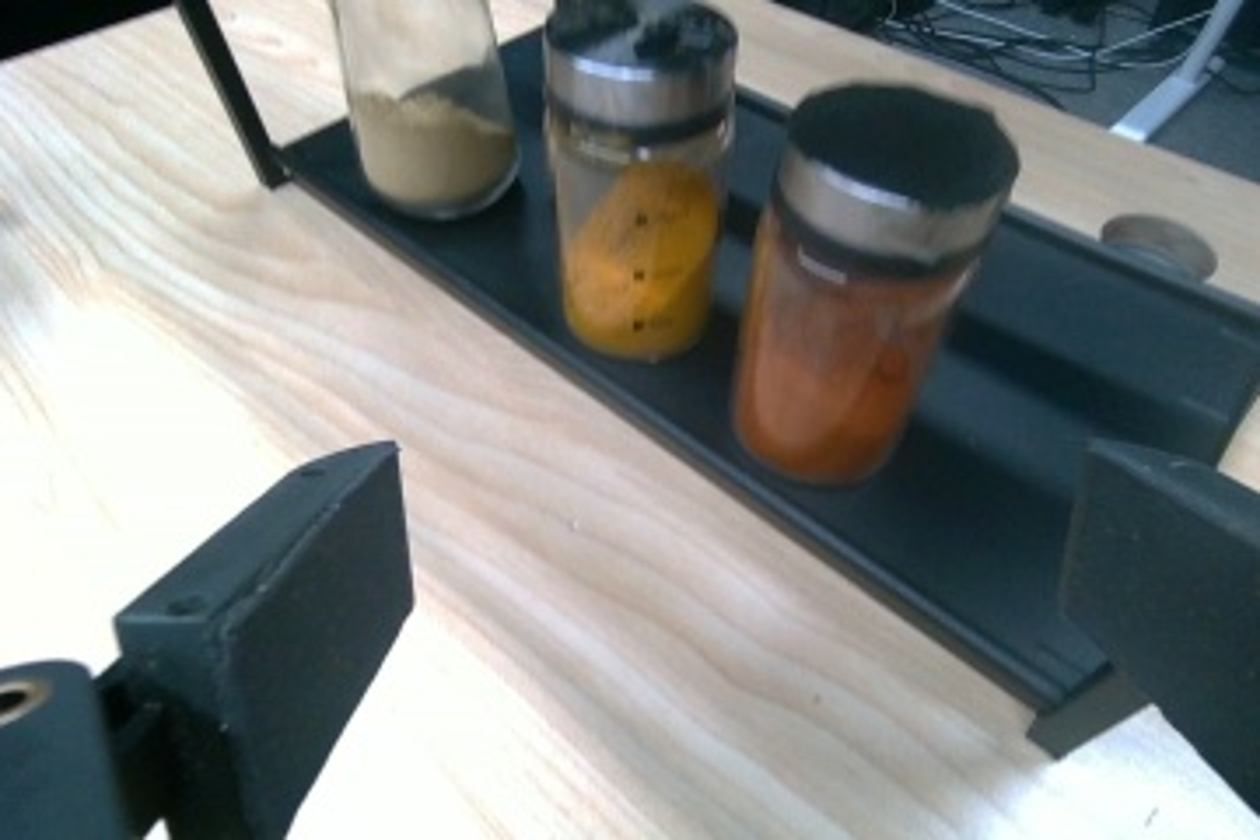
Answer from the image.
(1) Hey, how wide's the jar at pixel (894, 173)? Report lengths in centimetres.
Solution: about 4.9 centimetres
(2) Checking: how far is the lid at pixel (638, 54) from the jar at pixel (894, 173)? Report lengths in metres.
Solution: about 0.077 metres
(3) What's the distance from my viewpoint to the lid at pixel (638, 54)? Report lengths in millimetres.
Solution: about 195 millimetres
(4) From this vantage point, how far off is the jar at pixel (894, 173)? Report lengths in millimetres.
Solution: about 161 millimetres
